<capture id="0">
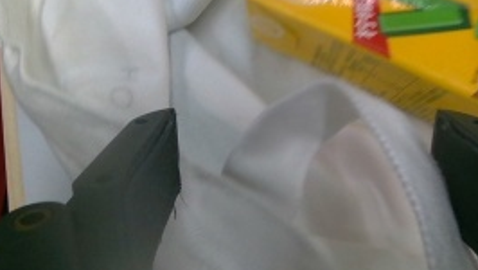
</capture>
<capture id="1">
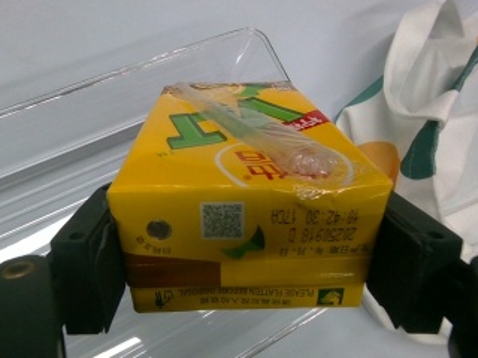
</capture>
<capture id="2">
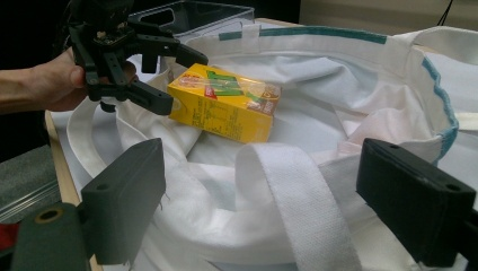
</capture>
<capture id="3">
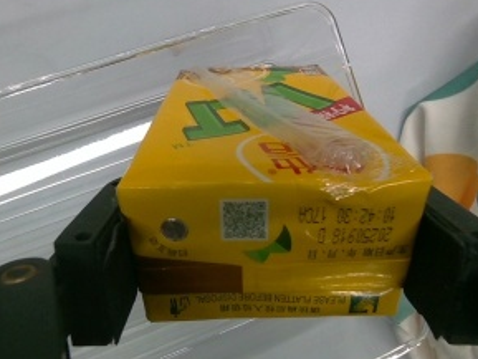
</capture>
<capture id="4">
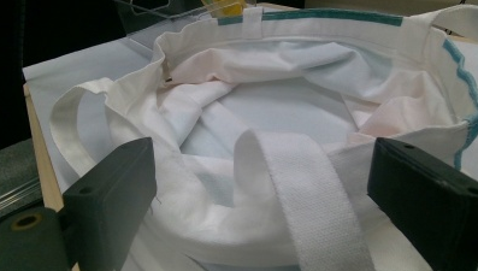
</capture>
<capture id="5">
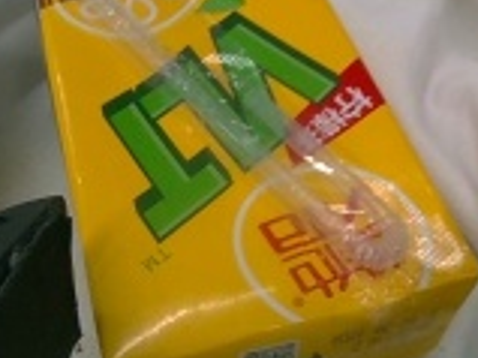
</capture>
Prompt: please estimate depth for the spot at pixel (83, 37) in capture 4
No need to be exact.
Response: 1.03 m

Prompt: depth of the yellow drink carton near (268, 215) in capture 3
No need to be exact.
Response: 0.07 m

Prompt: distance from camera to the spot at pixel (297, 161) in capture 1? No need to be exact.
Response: 0.08 m

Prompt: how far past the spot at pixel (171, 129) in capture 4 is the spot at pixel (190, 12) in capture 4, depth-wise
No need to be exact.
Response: 0.12 m

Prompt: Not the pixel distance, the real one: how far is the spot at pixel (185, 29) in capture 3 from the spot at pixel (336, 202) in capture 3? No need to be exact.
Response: 0.18 m

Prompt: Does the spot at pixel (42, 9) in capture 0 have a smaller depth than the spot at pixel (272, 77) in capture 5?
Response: nope

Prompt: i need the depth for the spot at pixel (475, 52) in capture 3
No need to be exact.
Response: 0.25 m

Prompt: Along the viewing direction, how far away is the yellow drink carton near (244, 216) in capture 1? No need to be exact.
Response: 0.07 m

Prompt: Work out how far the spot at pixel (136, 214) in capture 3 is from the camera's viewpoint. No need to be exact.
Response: 0.08 m

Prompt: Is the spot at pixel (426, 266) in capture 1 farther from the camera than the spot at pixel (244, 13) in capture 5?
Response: nope

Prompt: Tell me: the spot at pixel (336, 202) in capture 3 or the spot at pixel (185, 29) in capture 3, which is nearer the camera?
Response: the spot at pixel (336, 202) in capture 3

